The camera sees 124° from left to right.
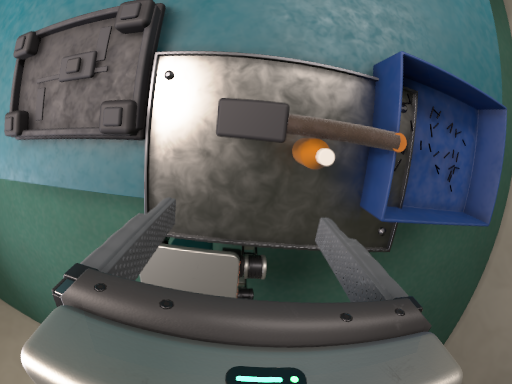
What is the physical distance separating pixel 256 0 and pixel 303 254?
56.43 inches

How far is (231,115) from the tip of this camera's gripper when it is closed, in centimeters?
35.7

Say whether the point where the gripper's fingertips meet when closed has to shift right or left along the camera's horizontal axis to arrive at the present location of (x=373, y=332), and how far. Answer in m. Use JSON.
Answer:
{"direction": "right", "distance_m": 0.045}

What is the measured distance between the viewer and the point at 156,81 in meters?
0.58

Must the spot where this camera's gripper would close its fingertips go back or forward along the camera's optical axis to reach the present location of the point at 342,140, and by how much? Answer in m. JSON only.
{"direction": "forward", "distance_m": 0.296}

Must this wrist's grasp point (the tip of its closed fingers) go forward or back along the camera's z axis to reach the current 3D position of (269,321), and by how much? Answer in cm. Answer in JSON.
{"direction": "back", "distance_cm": 14.2}

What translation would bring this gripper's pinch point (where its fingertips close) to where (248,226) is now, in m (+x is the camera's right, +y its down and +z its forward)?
(-0.014, 0.075, 0.479)

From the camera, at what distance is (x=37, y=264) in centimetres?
155.5

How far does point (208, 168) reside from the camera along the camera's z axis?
64.4 cm

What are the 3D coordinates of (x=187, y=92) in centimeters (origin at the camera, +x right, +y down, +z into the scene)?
(-18.8, -27.3, 59.4)

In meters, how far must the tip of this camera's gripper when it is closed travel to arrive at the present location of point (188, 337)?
0.15

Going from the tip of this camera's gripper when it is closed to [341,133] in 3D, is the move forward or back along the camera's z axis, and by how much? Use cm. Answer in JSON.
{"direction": "forward", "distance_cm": 28.2}

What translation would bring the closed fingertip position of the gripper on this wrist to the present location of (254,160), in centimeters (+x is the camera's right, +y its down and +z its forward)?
(0.3, -11.1, 43.5)

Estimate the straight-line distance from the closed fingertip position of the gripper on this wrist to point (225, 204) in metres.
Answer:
0.47

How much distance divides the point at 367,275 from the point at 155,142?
0.64 metres

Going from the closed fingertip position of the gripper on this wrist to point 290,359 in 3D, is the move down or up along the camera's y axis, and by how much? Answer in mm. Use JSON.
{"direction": "down", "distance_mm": 17}

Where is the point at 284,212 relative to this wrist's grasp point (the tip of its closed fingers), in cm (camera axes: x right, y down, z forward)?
(8.9, 3.3, 47.1)

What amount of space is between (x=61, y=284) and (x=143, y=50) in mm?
657

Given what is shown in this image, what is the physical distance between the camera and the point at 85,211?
4.716ft

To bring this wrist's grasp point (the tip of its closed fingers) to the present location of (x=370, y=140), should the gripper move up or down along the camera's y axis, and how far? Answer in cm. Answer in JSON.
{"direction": "up", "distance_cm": 14.2}
